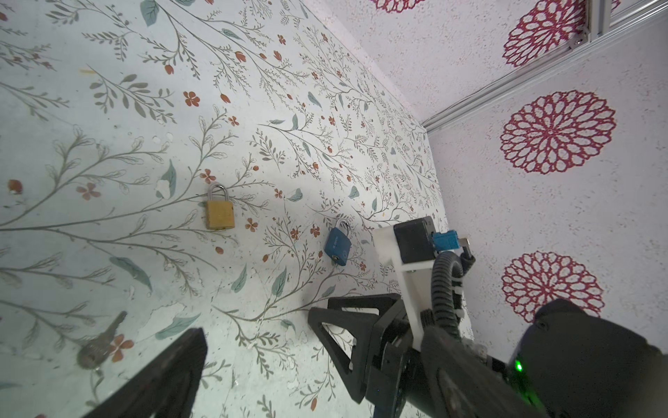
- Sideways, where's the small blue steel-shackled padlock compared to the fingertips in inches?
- right: 1.3 inches
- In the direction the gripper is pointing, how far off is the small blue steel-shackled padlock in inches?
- 7.7 inches
